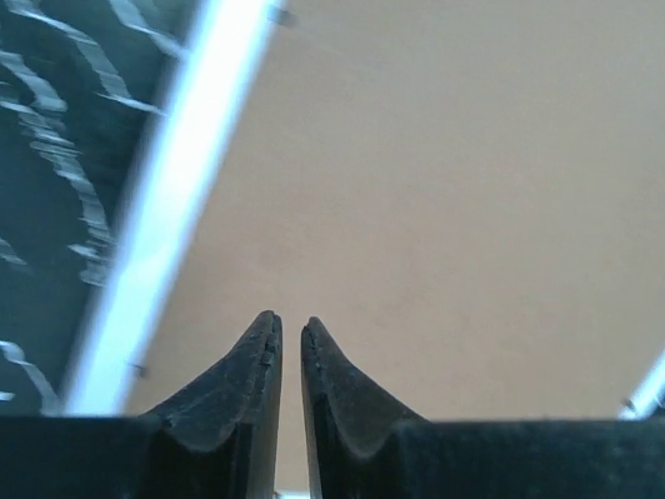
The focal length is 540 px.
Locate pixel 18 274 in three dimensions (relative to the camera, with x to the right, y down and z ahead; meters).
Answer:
(-0.118, 0.009, 0.194)

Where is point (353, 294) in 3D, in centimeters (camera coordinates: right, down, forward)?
(0.9, 2.0, 24.4)

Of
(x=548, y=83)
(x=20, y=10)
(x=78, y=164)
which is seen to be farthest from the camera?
(x=548, y=83)

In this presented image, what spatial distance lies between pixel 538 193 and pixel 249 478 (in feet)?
0.727

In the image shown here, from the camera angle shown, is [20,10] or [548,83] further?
[548,83]

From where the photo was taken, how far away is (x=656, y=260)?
31.1 cm

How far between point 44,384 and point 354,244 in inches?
5.62

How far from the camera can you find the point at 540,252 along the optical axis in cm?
27.2

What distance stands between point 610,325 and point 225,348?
0.225 metres

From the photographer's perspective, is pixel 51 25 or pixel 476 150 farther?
pixel 476 150

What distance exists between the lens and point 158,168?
0.642ft

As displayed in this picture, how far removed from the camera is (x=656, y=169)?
27.9cm

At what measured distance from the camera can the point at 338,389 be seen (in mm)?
90

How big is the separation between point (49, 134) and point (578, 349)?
29.3 centimetres

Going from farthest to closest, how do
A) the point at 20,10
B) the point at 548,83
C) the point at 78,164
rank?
1. the point at 548,83
2. the point at 78,164
3. the point at 20,10

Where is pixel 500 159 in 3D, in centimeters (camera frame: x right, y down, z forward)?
(7.3, -3.9, 24.0)

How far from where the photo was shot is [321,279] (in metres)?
0.234

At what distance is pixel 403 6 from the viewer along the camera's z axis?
0.197 m

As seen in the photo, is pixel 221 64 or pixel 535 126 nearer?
pixel 221 64

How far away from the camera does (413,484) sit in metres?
0.033

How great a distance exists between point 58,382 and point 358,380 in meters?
0.173

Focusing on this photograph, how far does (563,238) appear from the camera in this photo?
27.4 cm

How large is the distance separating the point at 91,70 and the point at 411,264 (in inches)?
5.99
